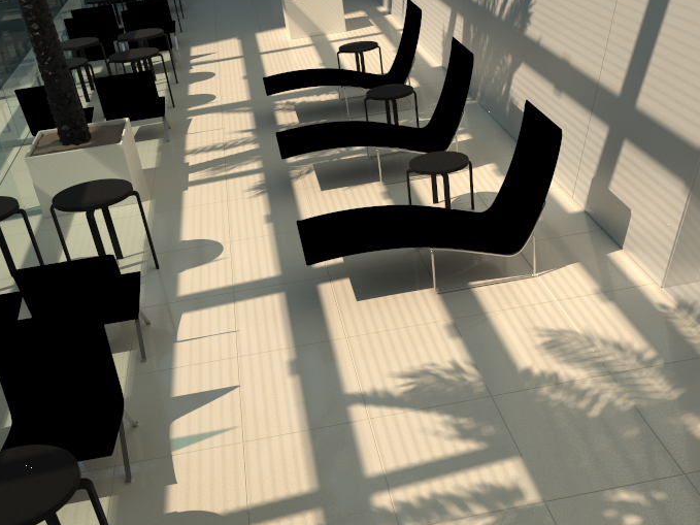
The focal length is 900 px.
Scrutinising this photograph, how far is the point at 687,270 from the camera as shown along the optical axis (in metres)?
6.84

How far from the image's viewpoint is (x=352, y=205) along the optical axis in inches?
365

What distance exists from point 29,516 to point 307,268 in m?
4.28

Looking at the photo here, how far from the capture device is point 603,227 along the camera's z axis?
26.2ft

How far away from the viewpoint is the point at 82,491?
5446mm

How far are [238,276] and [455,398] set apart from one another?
286cm

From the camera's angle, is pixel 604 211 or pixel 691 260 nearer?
pixel 691 260

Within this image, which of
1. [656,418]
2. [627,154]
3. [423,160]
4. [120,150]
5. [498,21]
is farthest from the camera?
[498,21]

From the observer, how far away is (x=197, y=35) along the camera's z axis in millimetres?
18300

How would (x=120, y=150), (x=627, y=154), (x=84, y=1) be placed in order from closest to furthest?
(x=627, y=154)
(x=120, y=150)
(x=84, y=1)

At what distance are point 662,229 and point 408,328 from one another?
209 centimetres

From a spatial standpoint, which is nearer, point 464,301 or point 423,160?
point 464,301

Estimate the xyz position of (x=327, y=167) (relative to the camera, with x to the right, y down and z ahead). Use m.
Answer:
(-0.24, -1.02, 10.43)

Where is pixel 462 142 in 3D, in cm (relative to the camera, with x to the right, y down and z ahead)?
(129, -133, 1064)

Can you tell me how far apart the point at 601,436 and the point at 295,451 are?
1.89 meters

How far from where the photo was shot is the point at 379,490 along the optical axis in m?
5.07

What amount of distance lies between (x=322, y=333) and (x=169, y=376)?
1.18 m

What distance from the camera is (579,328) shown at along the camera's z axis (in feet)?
21.3

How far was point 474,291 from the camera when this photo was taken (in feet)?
23.7

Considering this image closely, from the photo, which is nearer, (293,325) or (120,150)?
(293,325)

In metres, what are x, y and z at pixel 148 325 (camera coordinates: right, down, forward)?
(-1.62, 0.52, 7.41)

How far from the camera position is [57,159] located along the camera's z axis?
9829 mm

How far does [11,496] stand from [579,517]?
9.43ft
